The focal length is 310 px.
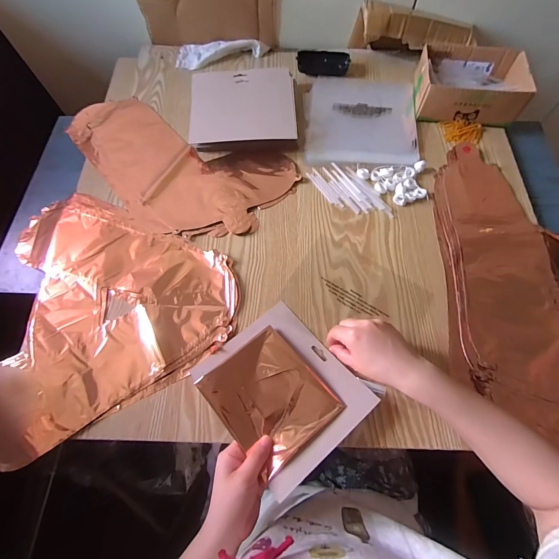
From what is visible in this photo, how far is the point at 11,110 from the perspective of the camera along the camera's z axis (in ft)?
2.86

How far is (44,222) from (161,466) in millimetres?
674

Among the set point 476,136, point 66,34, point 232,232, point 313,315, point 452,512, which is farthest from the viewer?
point 66,34

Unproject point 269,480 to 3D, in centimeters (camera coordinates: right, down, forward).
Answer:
(-1.1, 22.9, 35.1)

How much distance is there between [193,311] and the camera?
0.46 m

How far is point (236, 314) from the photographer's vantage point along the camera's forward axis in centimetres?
46.3

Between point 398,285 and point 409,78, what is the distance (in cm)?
47.8

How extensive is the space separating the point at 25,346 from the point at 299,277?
416 mm

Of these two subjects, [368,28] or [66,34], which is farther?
[66,34]

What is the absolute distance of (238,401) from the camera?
0.39 m

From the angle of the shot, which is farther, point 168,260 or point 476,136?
point 476,136

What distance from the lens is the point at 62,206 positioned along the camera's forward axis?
22.12 inches

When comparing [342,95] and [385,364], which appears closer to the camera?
[385,364]

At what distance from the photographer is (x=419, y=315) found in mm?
460

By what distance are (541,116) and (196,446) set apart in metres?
1.31

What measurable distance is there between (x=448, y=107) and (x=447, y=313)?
39.5cm

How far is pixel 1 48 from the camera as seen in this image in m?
0.85

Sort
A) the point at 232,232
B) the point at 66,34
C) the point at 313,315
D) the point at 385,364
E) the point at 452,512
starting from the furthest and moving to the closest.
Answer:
the point at 66,34
the point at 452,512
the point at 232,232
the point at 313,315
the point at 385,364

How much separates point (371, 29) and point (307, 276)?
54.2 cm

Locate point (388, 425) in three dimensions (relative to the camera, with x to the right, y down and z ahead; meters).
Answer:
(0.143, 0.191, 0.402)

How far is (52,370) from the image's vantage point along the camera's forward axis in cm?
43.0

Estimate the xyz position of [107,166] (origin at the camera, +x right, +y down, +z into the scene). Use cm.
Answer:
(-32.9, -21.6, 58.6)

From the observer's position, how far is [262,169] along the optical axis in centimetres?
56.6
